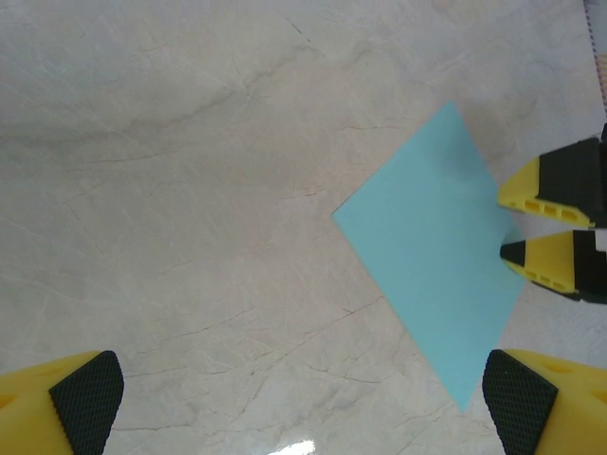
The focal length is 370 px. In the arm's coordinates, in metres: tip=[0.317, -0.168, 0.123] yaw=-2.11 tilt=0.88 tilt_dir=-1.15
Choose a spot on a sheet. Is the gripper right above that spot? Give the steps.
Sheet: pixel (432, 262)
Where the gripper would land: (174, 344)
Error right in the image ≈ 0.194 m
Error up in the image ≈ 0.054 m
Image right, in the arm's axes = (cos(yaw), sin(yaw)) = (cos(-2.11), sin(-2.11)) = (-0.513, -0.858)
Image up, in the arm's axes = (-sin(yaw), cos(yaw)) = (0.858, -0.513)
Move = error right · image right + error up · image up = 0.194 · (-0.513, -0.858) + 0.054 · (0.858, -0.513) = (-0.053, -0.194) m
Target = tip + move = (0.317, -0.168) + (-0.053, -0.194) = (0.264, -0.362) m
Distance to move = √((-0.053)² + (-0.194)²) = 0.201 m
Lined up (within 0.02 m)? 0.201 ≥ 0.02, so no
